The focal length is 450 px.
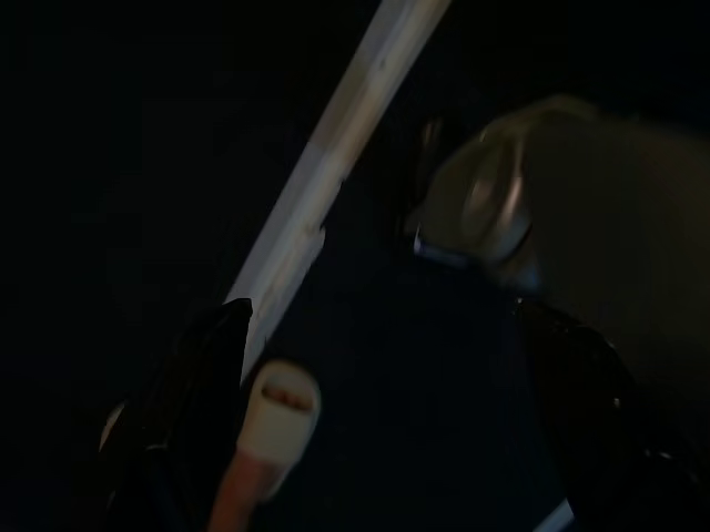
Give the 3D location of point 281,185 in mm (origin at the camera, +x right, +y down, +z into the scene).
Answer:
(-104, -101, 608)

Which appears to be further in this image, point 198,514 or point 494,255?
point 494,255

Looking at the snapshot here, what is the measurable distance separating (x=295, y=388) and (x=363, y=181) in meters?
0.319

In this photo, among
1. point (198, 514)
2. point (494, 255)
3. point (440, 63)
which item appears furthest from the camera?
point (440, 63)

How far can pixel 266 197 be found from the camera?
24.00 inches

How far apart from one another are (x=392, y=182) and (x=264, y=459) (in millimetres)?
444

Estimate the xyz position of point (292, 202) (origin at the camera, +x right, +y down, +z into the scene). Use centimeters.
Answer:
(-9.0, -8.0, 61.6)

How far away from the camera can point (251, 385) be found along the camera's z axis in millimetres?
667

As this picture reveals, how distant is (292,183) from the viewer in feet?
1.999

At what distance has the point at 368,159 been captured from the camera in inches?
23.73

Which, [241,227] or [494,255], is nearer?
[494,255]

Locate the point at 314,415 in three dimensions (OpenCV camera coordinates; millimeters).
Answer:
(-66, 229, 677)

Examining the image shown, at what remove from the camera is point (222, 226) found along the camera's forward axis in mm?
621

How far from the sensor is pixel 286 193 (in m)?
0.613

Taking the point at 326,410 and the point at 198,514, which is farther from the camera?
the point at 326,410

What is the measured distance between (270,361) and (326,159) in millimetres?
300

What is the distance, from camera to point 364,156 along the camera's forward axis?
603 mm

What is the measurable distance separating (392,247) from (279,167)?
187 mm

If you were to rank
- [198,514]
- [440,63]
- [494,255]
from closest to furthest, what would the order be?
[198,514]
[494,255]
[440,63]

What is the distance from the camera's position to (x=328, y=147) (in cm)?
60.0

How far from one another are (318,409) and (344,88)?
45.5 centimetres

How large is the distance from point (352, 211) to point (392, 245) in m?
0.074

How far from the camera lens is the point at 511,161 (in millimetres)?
239
